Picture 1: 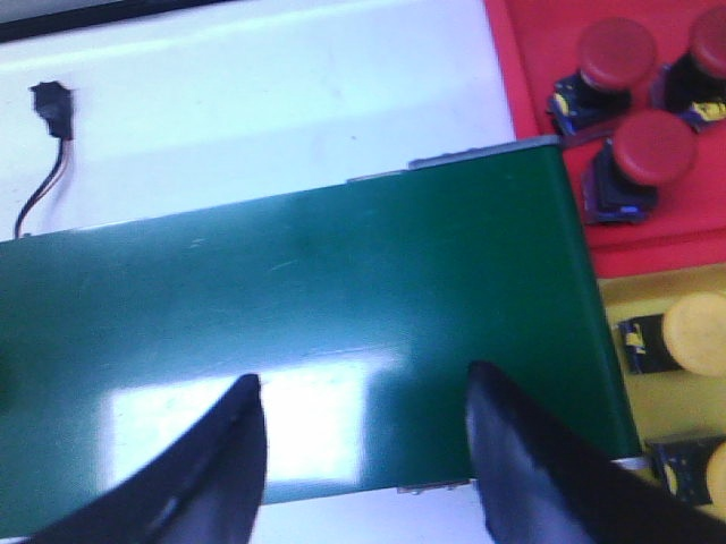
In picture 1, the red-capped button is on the right.
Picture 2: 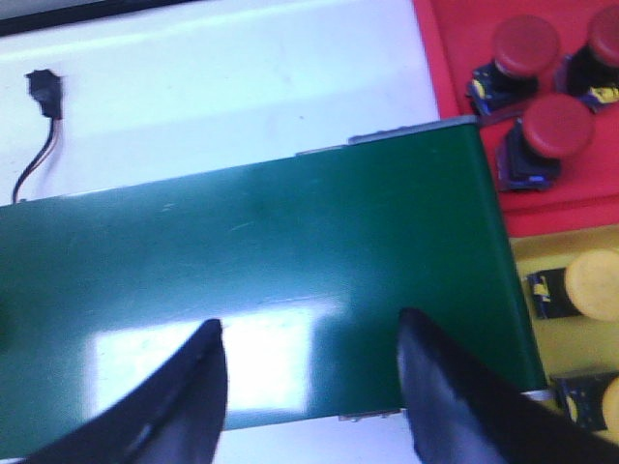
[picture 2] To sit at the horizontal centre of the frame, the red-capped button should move left.
